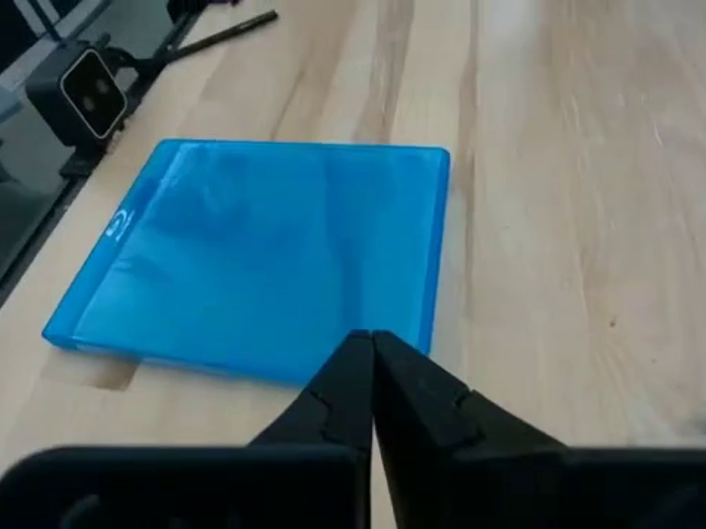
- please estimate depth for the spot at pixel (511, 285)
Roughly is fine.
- 214 millimeters
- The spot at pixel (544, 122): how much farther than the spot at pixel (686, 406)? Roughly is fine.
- 103 millimeters
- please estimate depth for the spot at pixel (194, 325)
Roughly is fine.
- 205 millimeters
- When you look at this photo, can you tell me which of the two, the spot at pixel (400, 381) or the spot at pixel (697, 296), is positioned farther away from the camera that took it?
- The spot at pixel (697, 296)
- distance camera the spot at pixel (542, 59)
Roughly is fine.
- 312 millimeters
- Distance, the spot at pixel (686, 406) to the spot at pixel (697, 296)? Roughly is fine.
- 51 millimeters
